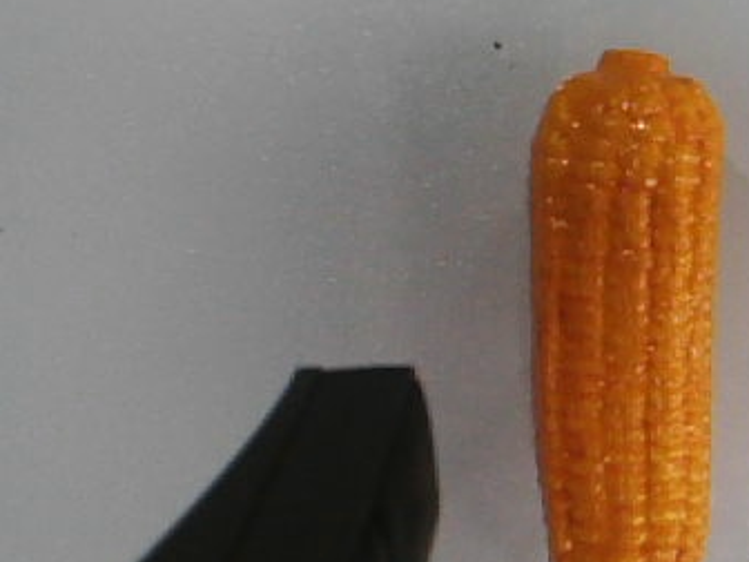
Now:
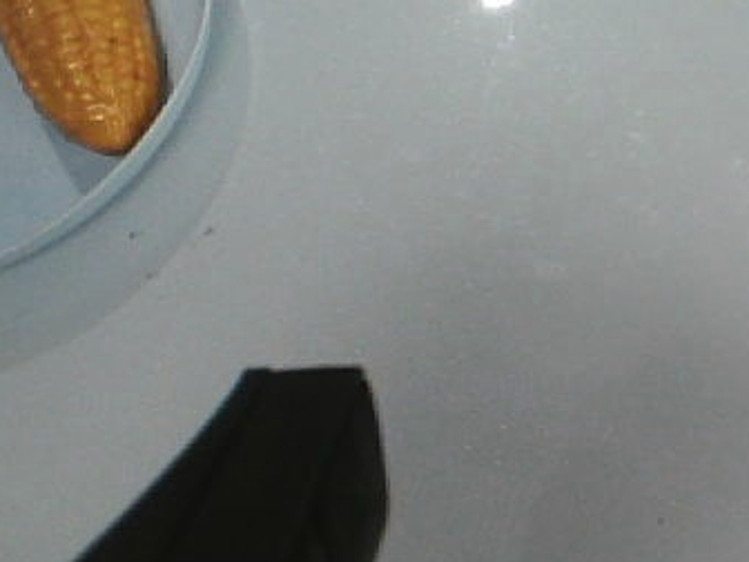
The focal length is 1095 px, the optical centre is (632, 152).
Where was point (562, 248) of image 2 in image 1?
out of view
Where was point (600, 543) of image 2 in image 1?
out of view
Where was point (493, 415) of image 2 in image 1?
out of view
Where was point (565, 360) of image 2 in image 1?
out of view
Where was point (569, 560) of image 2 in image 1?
out of view
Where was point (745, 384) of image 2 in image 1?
out of view
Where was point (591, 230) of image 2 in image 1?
out of view
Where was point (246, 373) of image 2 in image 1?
on the gripper
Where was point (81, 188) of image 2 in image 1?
out of view
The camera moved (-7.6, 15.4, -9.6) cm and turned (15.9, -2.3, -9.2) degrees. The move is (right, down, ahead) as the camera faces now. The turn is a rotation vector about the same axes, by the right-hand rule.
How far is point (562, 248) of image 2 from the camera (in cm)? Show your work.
Match in image 1: out of view, so can't triangulate
Depth ≈ 34.0 cm
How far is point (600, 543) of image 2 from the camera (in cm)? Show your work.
Match in image 1: out of view, so can't triangulate
Depth ≈ 30.7 cm
